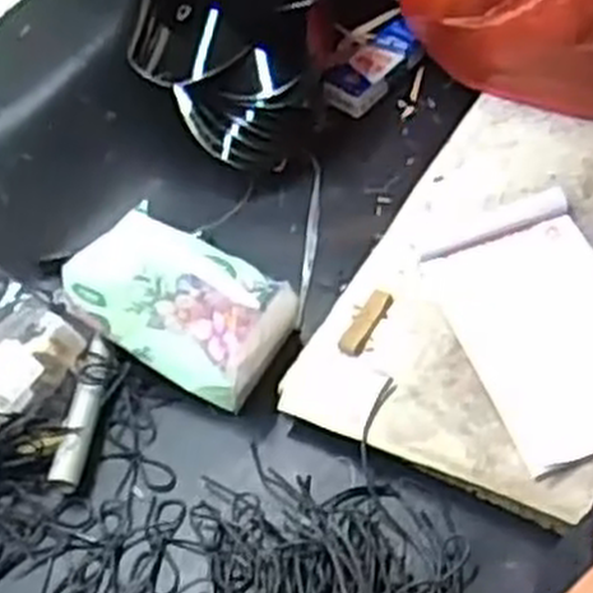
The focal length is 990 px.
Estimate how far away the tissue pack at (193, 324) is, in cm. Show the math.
Edges: (76, 253), (264, 375)
Actual size ≈ 16.4 cm
Size in pixels = √((264 − 76)² + (375 − 253)²) = 224 px
Distance = focal length × actual size / size in pixels = 990 × 16.4 / 224 = 72.5 cm
